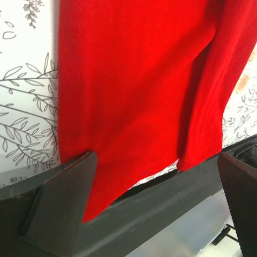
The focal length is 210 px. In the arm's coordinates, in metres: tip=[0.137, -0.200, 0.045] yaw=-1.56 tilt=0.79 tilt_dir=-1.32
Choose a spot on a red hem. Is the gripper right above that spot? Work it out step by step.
Red hem: at (130, 183)
Spot straight below the gripper: (127, 135)
Error right in the picture ≈ -0.006 m
Error up in the picture ≈ -0.055 m
Picture right, in the arm's axes = (cos(yaw), sin(yaw)) = (cos(-1.56), sin(-1.56)) = (0.011, -1.000)
Picture up, in the arm's axes = (-sin(yaw), cos(yaw)) = (1.000, 0.011)
Move = error right × picture right + error up × picture up = -0.006 × (0.011, -1.000) + (-0.055) × (1.000, 0.011) = (-0.055, 0.005) m
Target = tip + move = (0.137, -0.200) + (-0.055, 0.005) = (0.082, -0.195) m
Distance to move = √((-0.055)² + 0.005²) = 0.055 m
Lined up (within 0.02 m)? 0.055 ≥ 0.02, so no
